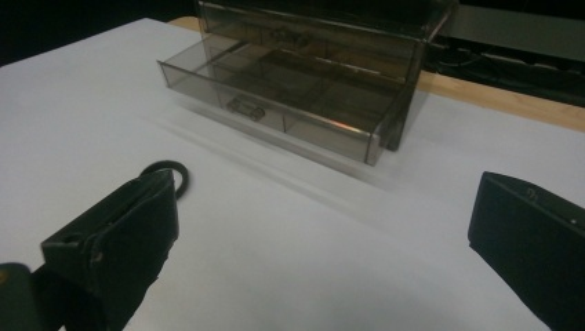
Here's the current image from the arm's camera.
From where the camera sits, does the spot at [69, 236] lie nearer than the spot at [431, 242]? -> Yes
From where the camera sits, does the spot at [182, 46] lie nearer than the spot at [199, 145]? -> No
From where the camera sits, does the spot at [87, 148] lie nearer than the spot at [320, 279]? -> No
I need to know if the spot at [563, 111] is closer than 300 millimeters to the camera. -> No
